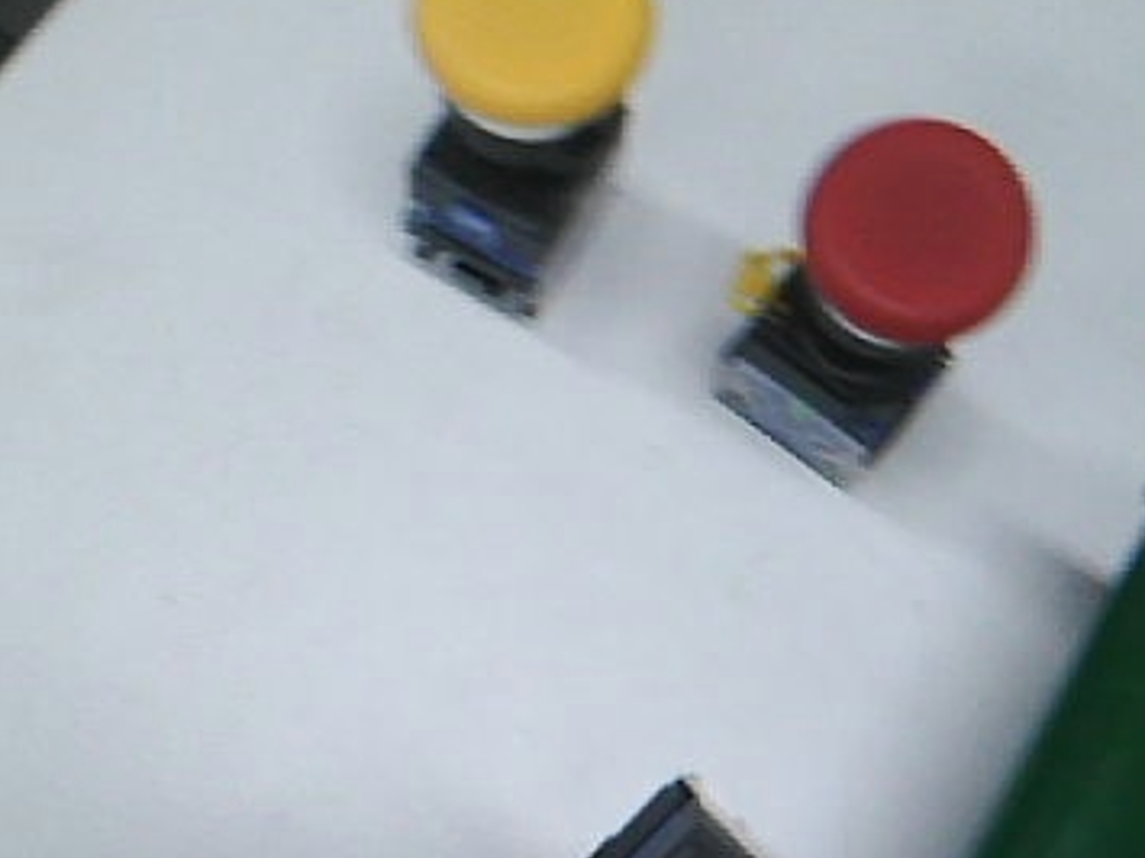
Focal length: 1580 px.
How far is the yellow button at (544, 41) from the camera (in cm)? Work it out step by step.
Real span ≈ 3.5 cm
Opposite edges: (420, 41), (646, 41)
Apparent span = 646 - 420 = 226 px
Distance from the camera = focal length * real span / apparent span = 1580 * 3.5 / 226 = 24.5 cm
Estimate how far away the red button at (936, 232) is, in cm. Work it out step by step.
Real span ≈ 3.6 cm
Opposite edges: (804, 232), (1030, 232)
Apparent span = 1030 - 804 = 226 px
Distance from the camera = focal length * real span / apparent span = 1580 * 3.6 / 226 = 25.2 cm
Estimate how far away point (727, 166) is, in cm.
33.0
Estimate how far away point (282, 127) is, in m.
0.32
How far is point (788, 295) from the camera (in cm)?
28.0
